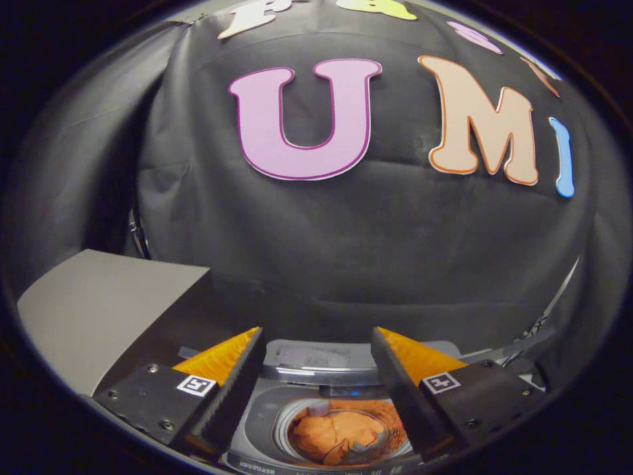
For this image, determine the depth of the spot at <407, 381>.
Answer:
About 7.1 cm.
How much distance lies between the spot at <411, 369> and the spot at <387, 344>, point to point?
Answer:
About 3.2 cm.
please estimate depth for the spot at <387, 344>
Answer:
About 11.4 cm.
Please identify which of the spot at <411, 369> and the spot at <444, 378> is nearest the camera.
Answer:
The spot at <444, 378>.
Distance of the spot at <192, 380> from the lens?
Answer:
About 6.2 cm.
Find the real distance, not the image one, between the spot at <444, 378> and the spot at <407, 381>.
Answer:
About 1.9 cm.
